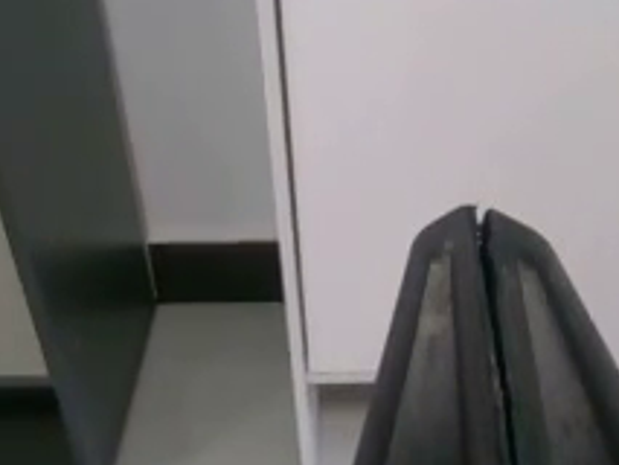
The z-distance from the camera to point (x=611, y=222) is 62 centimeters.
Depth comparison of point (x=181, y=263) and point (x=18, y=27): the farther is point (x=181, y=263).
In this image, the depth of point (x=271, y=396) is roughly 88 centimeters.
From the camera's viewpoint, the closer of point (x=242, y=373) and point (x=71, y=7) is point (x=71, y=7).
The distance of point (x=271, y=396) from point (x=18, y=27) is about 39 centimeters.
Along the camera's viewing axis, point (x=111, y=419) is 83 centimeters out.
